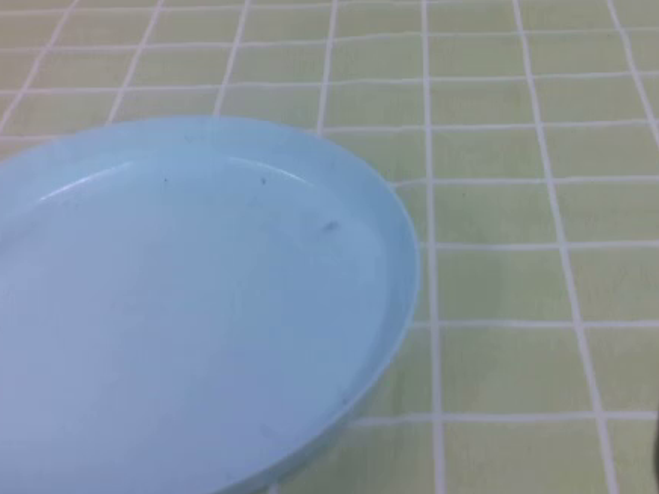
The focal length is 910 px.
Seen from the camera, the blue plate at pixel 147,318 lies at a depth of 34.3 centimetres.
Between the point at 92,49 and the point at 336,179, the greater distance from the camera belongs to the point at 92,49.
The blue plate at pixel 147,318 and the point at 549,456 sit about 15.3 centimetres from each other.
